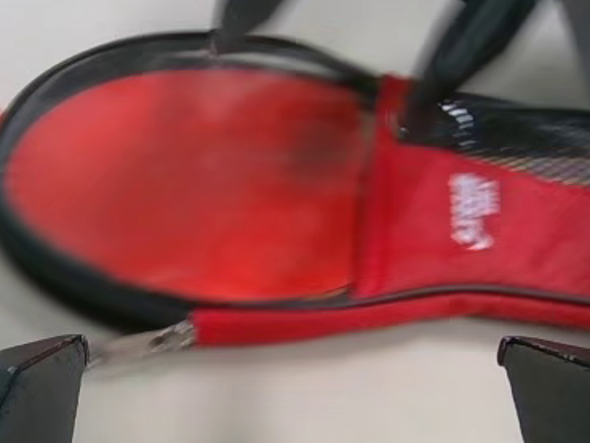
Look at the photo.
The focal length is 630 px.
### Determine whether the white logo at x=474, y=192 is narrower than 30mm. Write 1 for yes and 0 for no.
1

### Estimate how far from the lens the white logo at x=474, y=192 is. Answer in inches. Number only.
9.1

